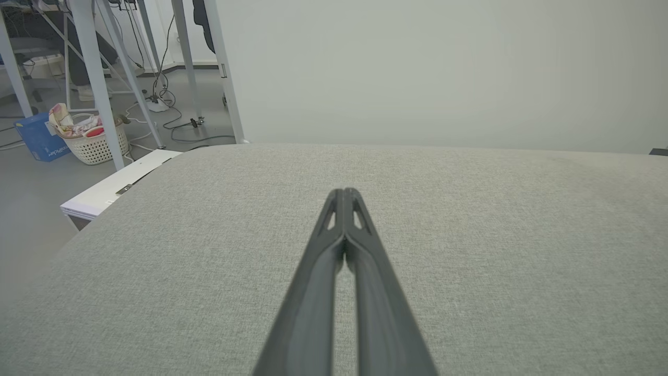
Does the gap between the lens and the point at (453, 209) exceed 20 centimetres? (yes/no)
Yes.
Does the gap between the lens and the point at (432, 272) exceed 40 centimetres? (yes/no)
No.
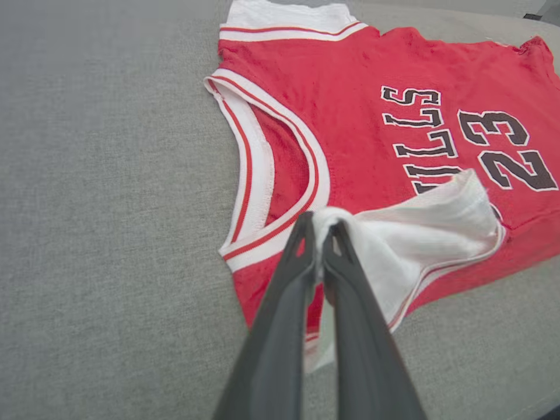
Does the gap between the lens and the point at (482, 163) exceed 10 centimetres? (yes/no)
Yes.
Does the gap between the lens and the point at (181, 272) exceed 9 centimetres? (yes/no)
Yes.
